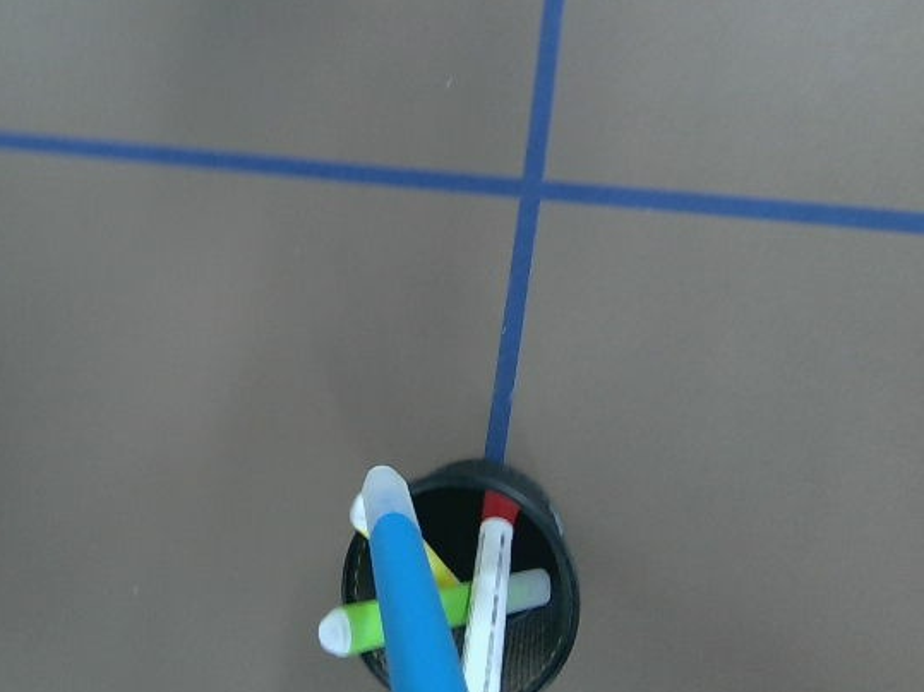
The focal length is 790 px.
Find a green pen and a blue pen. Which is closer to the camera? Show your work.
Green pen: at (350, 629), depth ≈ 28.8 cm
Blue pen: at (427, 679), depth ≈ 16.6 cm
Comparison: 16.6 < 28.8
Closer: blue pen
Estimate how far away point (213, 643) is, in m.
0.420
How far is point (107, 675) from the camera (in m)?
0.431
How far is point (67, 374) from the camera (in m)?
0.451
